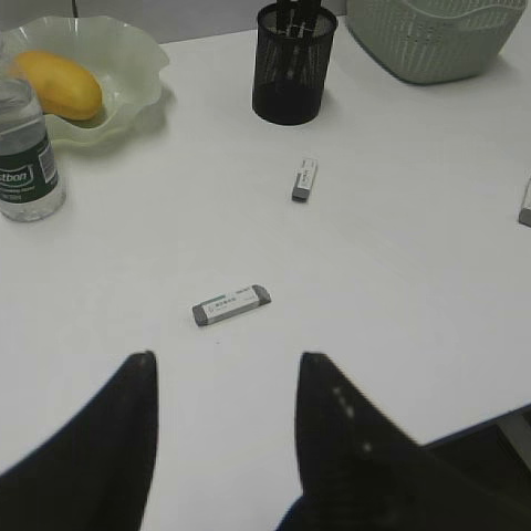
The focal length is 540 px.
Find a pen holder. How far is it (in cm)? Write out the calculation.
Location: (293, 50)
Edge pixels: (255, 56), (325, 71)
Apparent size = √((325 − 255)² + (71 − 56)²) = 72 px
Real size ≈ 7.7 cm
Distance = focal length × real size / apparent size = 540 × 7.7 / 72 = 57.8 cm
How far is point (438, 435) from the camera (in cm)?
37.9
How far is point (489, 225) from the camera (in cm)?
53.2
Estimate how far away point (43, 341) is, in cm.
41.1
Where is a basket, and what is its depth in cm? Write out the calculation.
Location: (430, 41)
Edge pixels: (360, 42), (505, 42)
Apparent size = 505 − 360 = 145 px
Real size ≈ 18.3 cm
Distance = focal length × real size / apparent size = 540 × 18.3 / 145 = 68.2 cm
